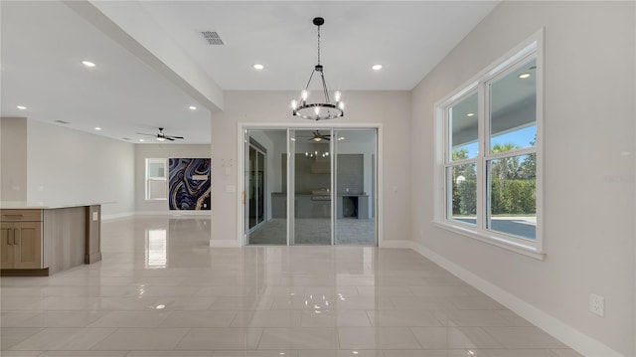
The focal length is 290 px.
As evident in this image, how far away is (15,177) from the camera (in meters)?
7.99

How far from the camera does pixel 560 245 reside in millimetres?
2342

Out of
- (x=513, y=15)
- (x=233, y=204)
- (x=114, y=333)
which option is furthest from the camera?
(x=233, y=204)

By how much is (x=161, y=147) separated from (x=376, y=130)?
33.5 feet

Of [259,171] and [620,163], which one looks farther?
[259,171]

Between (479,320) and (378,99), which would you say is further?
(378,99)

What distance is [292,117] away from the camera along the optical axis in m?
5.95

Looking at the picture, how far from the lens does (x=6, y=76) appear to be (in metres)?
4.91

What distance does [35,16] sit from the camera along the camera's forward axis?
10.5 ft

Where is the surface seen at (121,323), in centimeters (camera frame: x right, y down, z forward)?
(-177, 131, 264)

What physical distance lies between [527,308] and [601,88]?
195 centimetres

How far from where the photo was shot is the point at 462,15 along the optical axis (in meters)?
3.35

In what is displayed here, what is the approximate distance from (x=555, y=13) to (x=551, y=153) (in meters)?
1.15

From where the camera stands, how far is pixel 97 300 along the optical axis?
10.4 ft

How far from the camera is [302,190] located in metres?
6.16

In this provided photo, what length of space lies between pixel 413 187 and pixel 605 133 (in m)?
3.76

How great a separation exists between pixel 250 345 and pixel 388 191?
422 cm

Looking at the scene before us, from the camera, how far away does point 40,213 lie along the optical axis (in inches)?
160

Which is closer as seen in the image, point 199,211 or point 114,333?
point 114,333

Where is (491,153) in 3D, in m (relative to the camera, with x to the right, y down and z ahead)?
(2.00, -0.29, 3.38)

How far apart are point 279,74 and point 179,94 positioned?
2.33 m

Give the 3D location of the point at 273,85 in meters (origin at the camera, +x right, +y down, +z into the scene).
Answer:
(-0.84, -1.78, 5.60)

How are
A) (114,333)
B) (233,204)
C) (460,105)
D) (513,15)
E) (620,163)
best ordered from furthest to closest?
(233,204)
(460,105)
(513,15)
(114,333)
(620,163)
